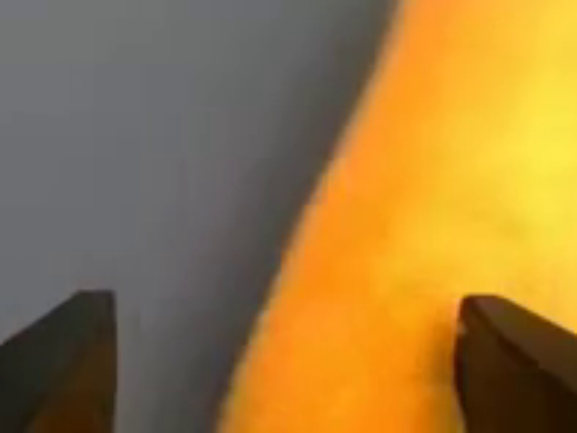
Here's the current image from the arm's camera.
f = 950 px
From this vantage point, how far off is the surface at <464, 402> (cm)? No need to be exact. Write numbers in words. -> Eleven centimetres
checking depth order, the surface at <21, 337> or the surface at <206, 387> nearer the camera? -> The surface at <21, 337>
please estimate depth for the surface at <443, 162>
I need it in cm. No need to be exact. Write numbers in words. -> Thirteen centimetres
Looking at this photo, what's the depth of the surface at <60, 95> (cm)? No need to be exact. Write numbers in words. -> Fifteen centimetres
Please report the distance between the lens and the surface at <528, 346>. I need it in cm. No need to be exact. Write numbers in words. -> Nine centimetres
